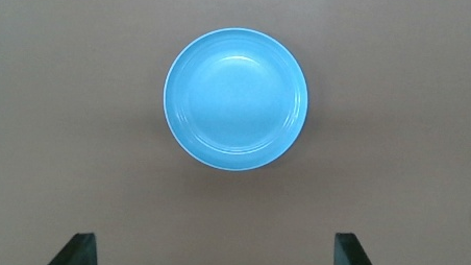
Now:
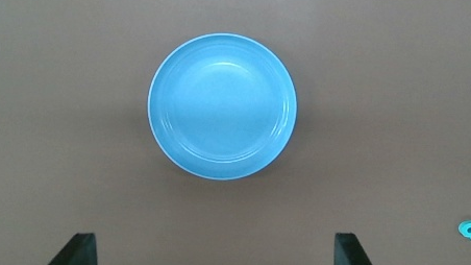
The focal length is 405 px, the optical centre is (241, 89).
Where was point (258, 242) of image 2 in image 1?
[273, 232]
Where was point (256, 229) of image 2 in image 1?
[271, 219]
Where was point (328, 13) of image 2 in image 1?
[338, 5]
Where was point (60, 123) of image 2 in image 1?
[81, 118]
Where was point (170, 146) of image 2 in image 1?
[185, 138]
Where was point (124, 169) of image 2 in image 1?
[142, 161]
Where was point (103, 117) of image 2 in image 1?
[121, 111]
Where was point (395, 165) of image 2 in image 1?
[407, 155]
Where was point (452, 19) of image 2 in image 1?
[462, 8]
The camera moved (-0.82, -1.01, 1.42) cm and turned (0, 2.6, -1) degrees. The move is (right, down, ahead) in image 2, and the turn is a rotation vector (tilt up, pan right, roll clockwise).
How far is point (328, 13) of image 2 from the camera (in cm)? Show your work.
In image 1: (338, 5)
Lens distortion: small
Corrected for the turn = (338, 5) rotated by (0, -2.6, 1) degrees = (320, 7)
Shift in x = 320 − 328 = -8 px, too small to triangulate
Depth by eye ≈ 54.8 cm
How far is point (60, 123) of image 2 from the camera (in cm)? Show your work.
In image 1: (81, 118)
Lens distortion: small
Corrected for the turn = (81, 118) rotated by (0, -2.6, 1) degrees = (59, 116)
Shift in y = 116 − 123 = -7 px, too small to triangulate
Depth by eye ≈ 55.6 cm
